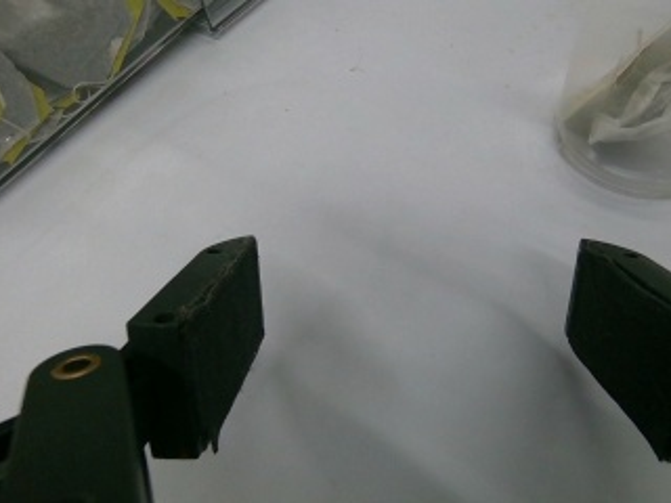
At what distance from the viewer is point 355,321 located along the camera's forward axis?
11.5cm

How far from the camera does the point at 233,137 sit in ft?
0.507

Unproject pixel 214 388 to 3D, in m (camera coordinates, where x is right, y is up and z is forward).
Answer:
(-0.018, -0.021, 0.072)

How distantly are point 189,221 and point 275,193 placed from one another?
2.6cm

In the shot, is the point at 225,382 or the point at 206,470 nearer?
the point at 225,382

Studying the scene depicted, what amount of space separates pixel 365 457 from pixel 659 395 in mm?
59

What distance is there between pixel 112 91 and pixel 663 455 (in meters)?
0.191

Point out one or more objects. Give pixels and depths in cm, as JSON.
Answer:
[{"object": "cup", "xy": [644, 158], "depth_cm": 12.9}]

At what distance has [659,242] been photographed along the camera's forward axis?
115 millimetres

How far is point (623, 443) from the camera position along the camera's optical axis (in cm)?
9.2

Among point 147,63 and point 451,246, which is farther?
point 147,63

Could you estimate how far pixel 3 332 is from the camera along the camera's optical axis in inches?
4.96

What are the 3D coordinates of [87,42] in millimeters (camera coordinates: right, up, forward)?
(-79, 67, 153)

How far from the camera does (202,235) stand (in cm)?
13.5

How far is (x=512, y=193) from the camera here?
129 mm

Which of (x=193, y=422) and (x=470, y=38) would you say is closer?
(x=193, y=422)

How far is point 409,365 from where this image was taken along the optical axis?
107 mm

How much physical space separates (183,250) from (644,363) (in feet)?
0.373
